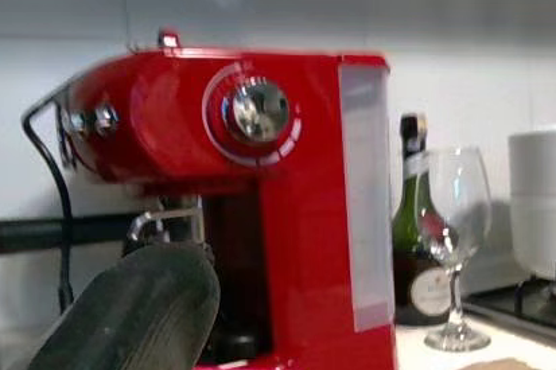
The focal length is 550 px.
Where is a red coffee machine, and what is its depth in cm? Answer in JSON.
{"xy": [259, 148], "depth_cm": 41.0}
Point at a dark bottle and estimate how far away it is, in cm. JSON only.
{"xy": [420, 280], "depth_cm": 60.8}
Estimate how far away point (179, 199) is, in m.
0.452
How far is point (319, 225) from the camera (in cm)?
44.0
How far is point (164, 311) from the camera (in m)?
0.073
